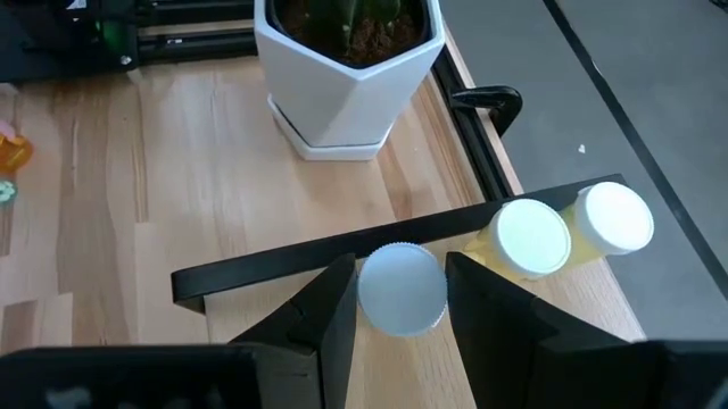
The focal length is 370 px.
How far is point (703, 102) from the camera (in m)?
1.70
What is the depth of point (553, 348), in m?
0.06
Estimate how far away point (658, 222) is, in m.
1.40
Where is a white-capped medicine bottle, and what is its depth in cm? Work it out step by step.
Location: (400, 289)
Opposite edges: (402, 242), (402, 335)
Size in pixels = 335 − 242 = 93 px
Real size ≈ 2.5 cm
Depth = focal length × real size ÷ size in pixels = 370 × 2.5 ÷ 93 = 9.9 cm
